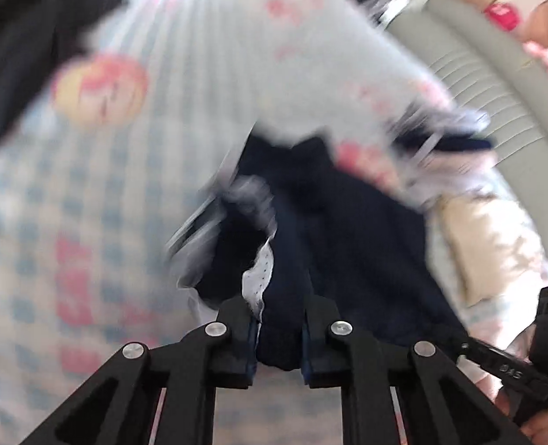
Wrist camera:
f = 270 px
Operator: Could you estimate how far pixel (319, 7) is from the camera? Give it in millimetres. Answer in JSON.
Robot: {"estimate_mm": 728}
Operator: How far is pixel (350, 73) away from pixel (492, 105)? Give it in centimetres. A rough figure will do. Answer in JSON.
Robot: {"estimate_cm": 60}
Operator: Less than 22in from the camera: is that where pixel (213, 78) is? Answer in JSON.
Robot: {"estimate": true}
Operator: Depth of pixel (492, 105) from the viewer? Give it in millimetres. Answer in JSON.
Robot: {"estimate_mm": 664}
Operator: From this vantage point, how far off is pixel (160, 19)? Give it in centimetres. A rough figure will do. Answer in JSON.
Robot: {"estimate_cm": 31}
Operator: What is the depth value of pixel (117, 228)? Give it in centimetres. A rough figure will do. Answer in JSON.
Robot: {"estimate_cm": 17}
